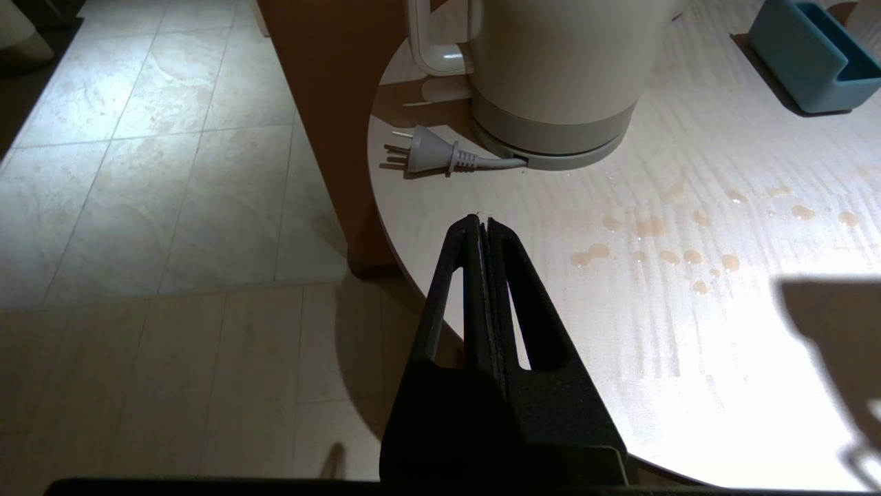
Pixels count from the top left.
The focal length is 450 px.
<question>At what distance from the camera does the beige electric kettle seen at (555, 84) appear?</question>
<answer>0.307m or so.</answer>
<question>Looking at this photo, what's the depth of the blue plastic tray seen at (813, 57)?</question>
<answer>Somewhere near 0.379m.</answer>
